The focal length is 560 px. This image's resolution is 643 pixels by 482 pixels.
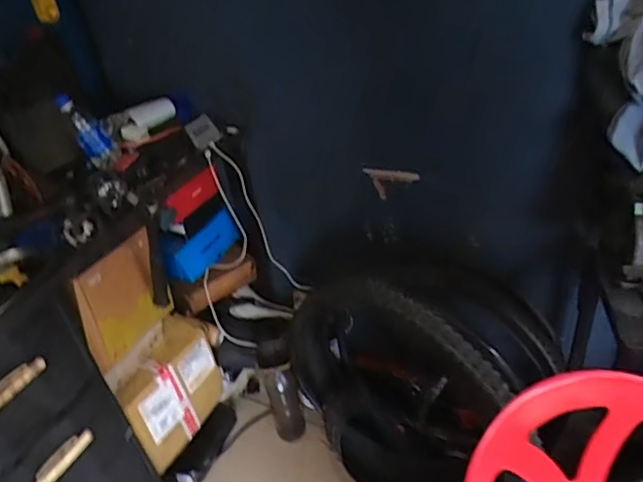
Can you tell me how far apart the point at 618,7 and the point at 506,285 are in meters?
0.66

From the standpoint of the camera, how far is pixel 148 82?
1607mm

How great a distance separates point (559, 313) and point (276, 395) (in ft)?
2.50

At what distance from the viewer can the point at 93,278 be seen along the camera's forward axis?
118.9cm

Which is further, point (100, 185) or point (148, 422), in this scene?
point (148, 422)

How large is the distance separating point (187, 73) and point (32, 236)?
1.961ft

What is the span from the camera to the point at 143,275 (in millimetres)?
1333

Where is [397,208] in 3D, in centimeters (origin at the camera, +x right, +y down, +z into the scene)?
(19.2, -8.3, 142.5)

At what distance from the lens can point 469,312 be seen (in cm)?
133.3

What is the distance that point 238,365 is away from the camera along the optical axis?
5.189 feet

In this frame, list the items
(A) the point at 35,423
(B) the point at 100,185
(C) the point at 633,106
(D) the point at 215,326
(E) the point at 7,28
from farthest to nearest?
1. (D) the point at 215,326
2. (E) the point at 7,28
3. (B) the point at 100,185
4. (A) the point at 35,423
5. (C) the point at 633,106

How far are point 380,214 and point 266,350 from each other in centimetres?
47.3

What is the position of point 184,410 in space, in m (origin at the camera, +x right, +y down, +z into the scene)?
(-0.356, 0.442, 1.468)

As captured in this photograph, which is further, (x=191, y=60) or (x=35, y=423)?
(x=191, y=60)

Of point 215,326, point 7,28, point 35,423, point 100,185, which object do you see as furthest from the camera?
point 215,326

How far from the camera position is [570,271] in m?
1.25

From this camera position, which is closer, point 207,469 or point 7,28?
point 7,28

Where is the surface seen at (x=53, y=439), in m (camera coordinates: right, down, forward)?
(-0.513, 0.380, 1.081)

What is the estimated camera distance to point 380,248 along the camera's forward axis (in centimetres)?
154.2

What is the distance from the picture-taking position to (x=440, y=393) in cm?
158.6

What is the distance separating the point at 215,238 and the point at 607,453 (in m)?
1.12

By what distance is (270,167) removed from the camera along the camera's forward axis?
1514mm

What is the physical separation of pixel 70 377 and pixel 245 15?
0.81m
